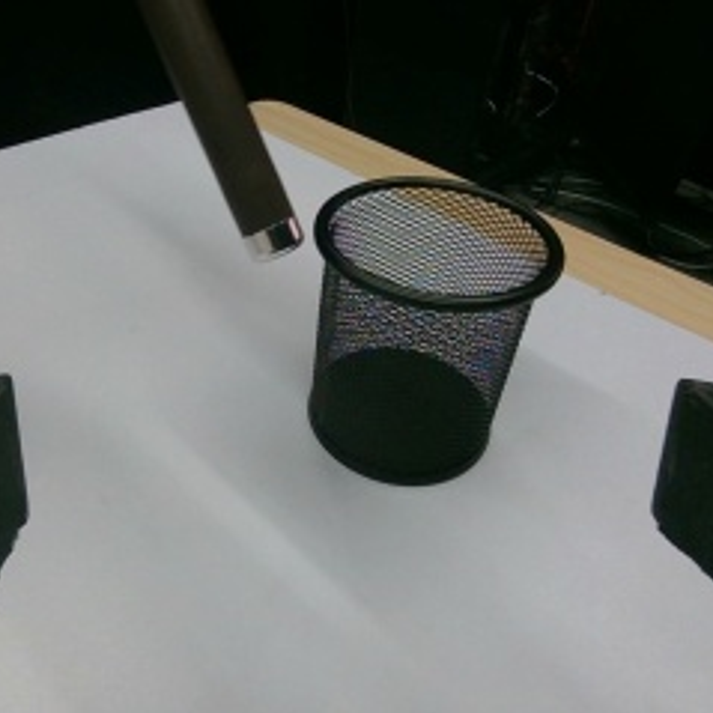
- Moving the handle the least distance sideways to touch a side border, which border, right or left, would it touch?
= left
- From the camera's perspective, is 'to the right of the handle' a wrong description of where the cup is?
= no
